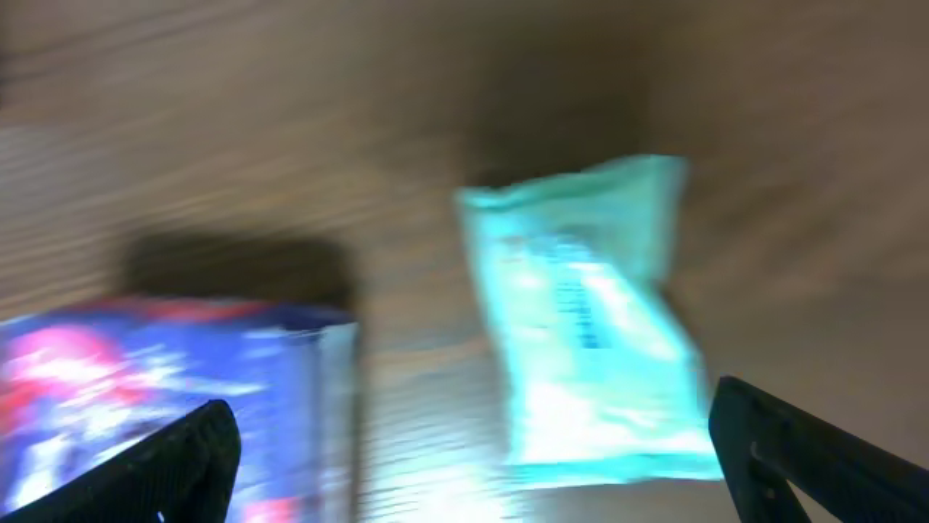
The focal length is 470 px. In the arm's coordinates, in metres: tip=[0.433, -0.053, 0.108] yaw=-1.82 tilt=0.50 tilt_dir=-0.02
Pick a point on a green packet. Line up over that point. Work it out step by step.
Green packet: pixel (566, 231)
Going straight down, the gripper lands at: (493, 352)
Error right in the image ≈ 0.031 m
Error up in the image ≈ 0.052 m
Image right, in the arm's axes = (cos(yaw), sin(yaw)) = (cos(-1.82), sin(-1.82)) = (-0.247, -0.969)
Image up, in the arm's axes = (-sin(yaw), cos(yaw)) = (0.969, -0.247)
Move = error right × image right + error up × image up = 0.031 × (-0.247, -0.969) + 0.052 × (0.969, -0.247) = (0.043, -0.043) m
Target = tip + move = (0.433, -0.053) + (0.043, -0.043) = (0.476, -0.096) m
Length of the move = √(0.043² + (-0.043)²) = 0.061 m
Already lined up (within 0.02 m)? 0.061 ≥ 0.02, so no
